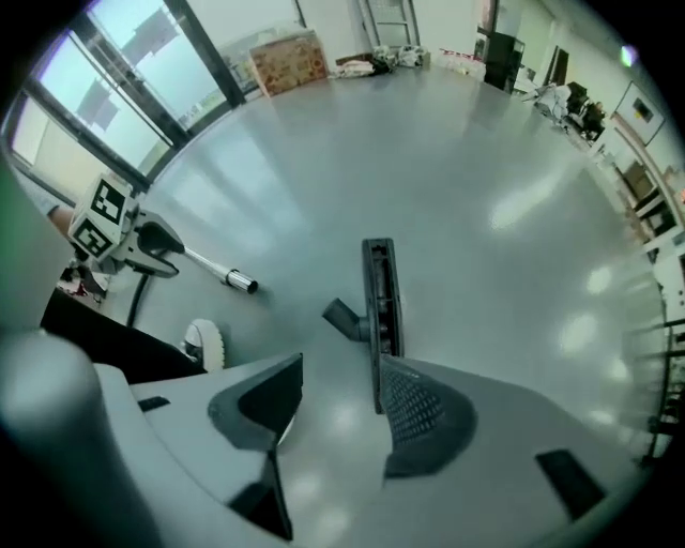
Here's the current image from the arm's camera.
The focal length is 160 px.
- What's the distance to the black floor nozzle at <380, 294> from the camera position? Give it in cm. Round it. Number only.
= 23
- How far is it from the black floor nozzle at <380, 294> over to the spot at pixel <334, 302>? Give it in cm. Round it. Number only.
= 8
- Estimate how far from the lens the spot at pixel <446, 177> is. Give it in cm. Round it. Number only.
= 33
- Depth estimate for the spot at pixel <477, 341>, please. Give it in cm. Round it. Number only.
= 23
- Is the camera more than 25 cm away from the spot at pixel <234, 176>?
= yes
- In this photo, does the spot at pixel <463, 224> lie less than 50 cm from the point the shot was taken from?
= yes
